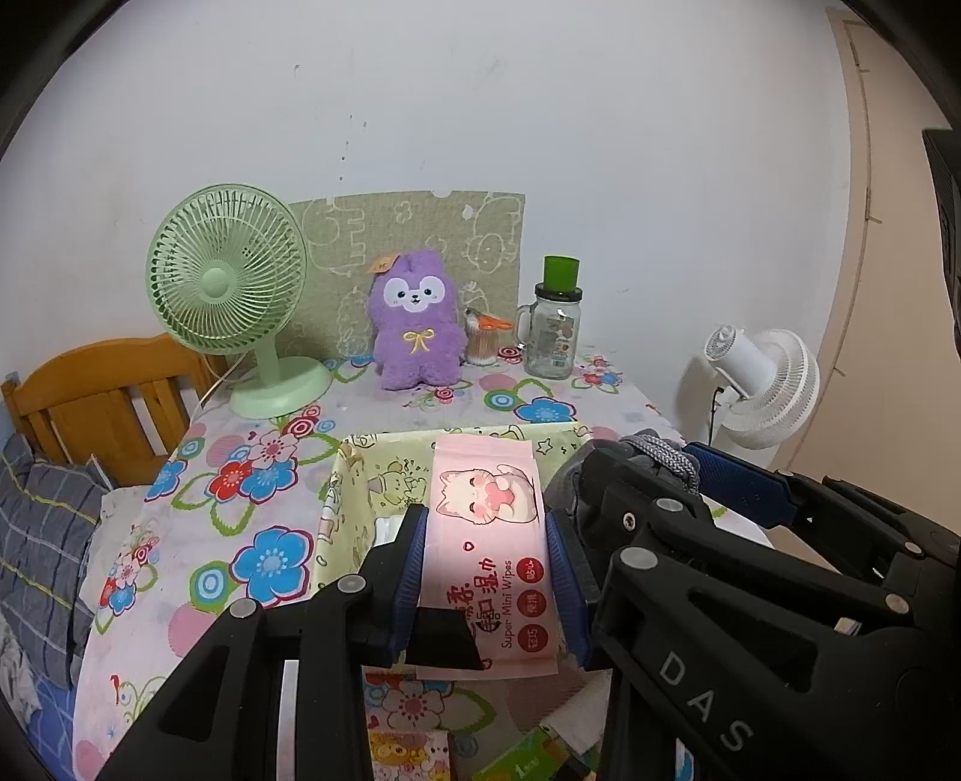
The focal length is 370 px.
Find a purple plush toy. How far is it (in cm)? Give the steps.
Position in the image: (412, 304)
Endpoints: (375, 326), (455, 314)
Size in pixels = sqrt((455 - 375)^2 + (326 - 314)^2) = 81 px
Physical size ≈ 12.1 cm
Distance = focal length * physical size / size in pixels = 370 * 12.1 / 81 = 55.3 cm
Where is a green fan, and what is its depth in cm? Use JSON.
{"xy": [228, 256], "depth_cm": 30.3}
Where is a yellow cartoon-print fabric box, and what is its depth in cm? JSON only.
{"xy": [382, 473], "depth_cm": 28.4}
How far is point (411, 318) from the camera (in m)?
0.503
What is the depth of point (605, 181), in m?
0.537
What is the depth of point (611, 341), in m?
0.722
